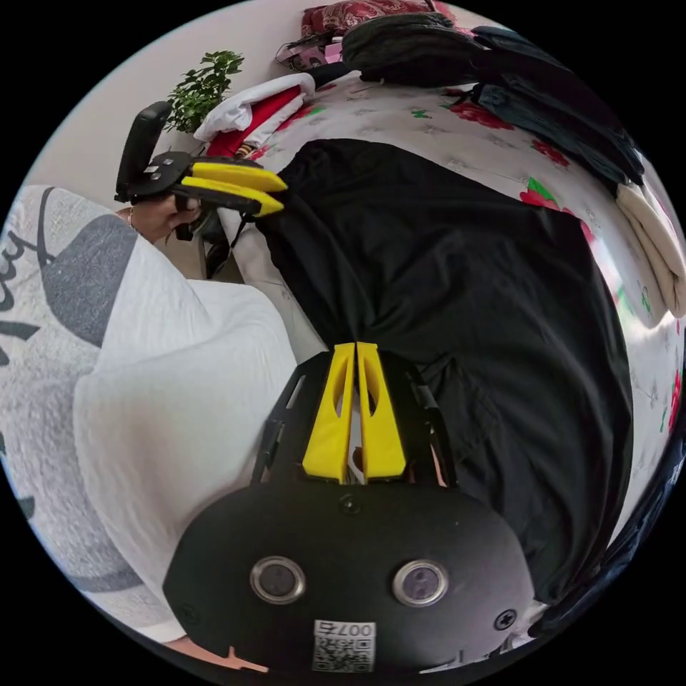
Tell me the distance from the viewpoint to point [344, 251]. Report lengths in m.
Roughly 0.22 m.
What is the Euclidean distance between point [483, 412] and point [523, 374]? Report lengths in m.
Roughly 0.06 m.
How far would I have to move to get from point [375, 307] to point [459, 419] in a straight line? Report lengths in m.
Roughly 0.14 m.
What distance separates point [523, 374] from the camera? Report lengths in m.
Roughly 0.15 m.
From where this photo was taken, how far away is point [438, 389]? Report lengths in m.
Roughly 0.18 m.
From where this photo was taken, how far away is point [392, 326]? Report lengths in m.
Roughly 0.20 m.
